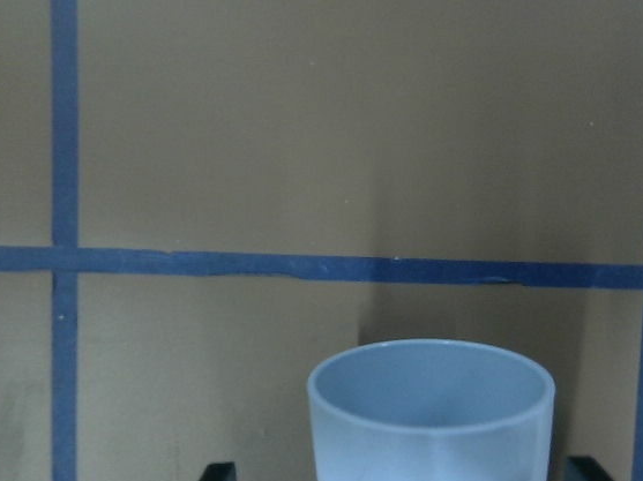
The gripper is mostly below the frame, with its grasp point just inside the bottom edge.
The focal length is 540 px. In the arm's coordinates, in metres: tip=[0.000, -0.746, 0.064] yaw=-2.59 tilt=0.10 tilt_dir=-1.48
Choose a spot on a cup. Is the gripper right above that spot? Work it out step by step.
Cup: pixel (409, 473)
Going straight down, the gripper lands at: (396, 471)
Gap right in the picture ≈ 0.002 m
Gap up in the picture ≈ 0.005 m
Picture right, in the arm's axes = (cos(yaw), sin(yaw)) = (cos(-2.59), sin(-2.59)) = (-0.852, -0.524)
Picture up, in the arm's axes = (-sin(yaw), cos(yaw)) = (0.524, -0.852)
Move = gap right * picture right + gap up * picture up = 0.002 * (-0.852, -0.524) + 0.005 * (0.524, -0.852) = (0.001, -0.005) m
New position = tip + move = (0.000, -0.746) + (0.001, -0.005) = (0.001, -0.751) m
Length of the move = sqrt(0.001^2 + (-0.005)^2) = 0.005 m
Lined up (within 0.02 m)? 0.005 < 0.02, so yes
